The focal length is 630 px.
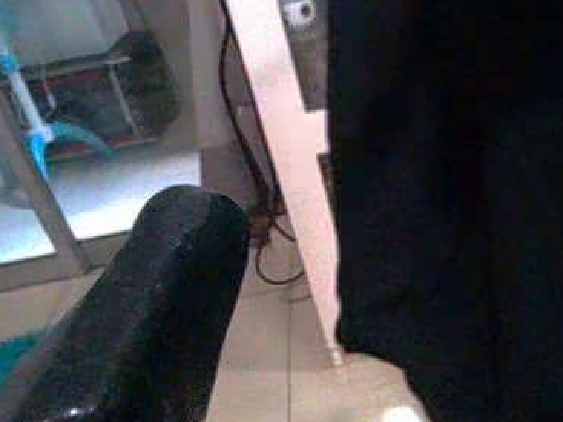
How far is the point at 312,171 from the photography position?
2.765ft

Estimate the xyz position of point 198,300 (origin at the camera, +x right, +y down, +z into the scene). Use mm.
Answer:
(-10, 11, 83)

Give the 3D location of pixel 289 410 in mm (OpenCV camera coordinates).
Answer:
(15, 301, 978)

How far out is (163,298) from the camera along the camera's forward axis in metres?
0.072

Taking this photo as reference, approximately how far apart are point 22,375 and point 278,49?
28.48 inches

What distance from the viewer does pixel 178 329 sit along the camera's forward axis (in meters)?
0.075

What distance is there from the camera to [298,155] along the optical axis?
0.830 meters

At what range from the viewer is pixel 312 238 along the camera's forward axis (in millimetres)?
897

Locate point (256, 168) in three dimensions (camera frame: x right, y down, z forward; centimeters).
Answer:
(-3.6, -6.7, 99.5)

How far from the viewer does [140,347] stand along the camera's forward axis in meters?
0.067

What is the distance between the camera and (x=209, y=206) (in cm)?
9.1

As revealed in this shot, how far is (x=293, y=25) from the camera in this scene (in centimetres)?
78.5

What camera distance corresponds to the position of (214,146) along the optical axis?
3.500 feet
